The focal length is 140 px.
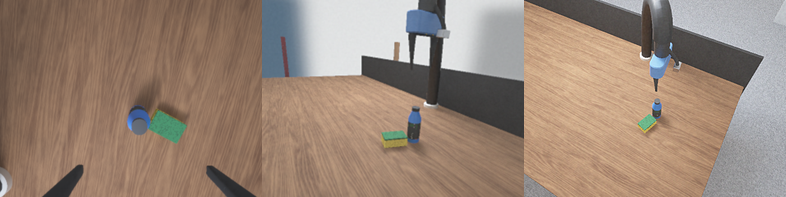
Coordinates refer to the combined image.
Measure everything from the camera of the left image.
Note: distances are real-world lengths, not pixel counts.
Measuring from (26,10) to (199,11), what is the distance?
1.490 feet

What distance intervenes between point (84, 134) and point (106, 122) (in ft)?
0.237

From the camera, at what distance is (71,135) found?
0.391 m

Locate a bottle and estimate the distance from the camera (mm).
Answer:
(138,122), 245 mm

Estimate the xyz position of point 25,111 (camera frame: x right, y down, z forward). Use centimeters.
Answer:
(-29.9, 3.7, 39.0)

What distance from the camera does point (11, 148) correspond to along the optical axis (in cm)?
39.9

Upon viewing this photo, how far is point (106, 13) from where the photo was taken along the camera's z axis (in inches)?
14.41

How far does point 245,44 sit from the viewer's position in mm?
359

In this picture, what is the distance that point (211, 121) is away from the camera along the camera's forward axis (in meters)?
0.376

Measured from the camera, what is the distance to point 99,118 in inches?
15.16

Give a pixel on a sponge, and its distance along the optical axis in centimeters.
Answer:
(166,126), 34.4 centimeters

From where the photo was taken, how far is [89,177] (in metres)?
0.398

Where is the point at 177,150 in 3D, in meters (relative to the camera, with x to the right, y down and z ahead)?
(0.133, 0.150, 0.384)

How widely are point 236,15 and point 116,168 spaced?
1.735 ft

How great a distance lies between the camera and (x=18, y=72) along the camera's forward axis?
38.4cm
